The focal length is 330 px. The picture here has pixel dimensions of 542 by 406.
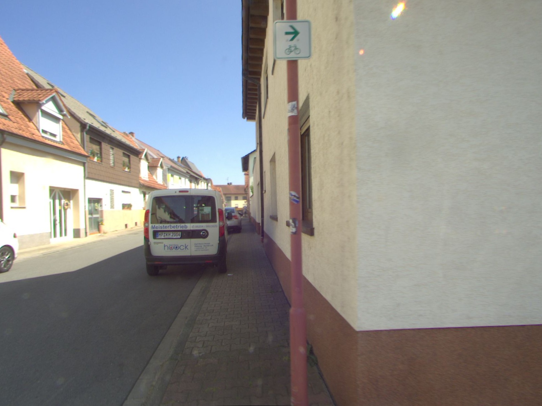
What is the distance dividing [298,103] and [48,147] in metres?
15.2

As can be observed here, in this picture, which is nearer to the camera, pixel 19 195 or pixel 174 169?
pixel 19 195

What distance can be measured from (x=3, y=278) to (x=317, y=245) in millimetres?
7585

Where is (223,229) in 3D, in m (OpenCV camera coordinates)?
(-1.02, 0.55, 7.07)

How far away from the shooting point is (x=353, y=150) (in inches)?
87.3

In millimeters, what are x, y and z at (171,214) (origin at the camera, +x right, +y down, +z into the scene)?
(-2231, 251, 7366)

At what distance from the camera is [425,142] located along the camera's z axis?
211 cm

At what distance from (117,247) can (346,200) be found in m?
12.2

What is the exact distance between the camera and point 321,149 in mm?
3016

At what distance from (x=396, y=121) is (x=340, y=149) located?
46cm

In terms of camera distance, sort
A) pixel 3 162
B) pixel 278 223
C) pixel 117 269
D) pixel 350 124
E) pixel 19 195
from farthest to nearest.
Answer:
pixel 19 195 → pixel 3 162 → pixel 117 269 → pixel 278 223 → pixel 350 124

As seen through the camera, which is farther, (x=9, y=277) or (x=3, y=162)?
(x=3, y=162)

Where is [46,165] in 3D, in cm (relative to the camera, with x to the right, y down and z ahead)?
(-978, -156, 1404)

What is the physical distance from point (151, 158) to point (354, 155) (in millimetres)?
35655

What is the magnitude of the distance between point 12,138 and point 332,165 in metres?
13.6

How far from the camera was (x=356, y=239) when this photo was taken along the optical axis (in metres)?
2.12

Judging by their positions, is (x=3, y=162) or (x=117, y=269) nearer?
(x=117, y=269)

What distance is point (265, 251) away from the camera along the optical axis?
1050 centimetres

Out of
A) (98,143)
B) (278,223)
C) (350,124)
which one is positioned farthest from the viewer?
(98,143)

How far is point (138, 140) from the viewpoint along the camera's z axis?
121 ft

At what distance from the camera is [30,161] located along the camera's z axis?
13016 millimetres

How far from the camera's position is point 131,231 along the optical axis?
21509 mm

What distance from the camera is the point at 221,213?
23.3 feet
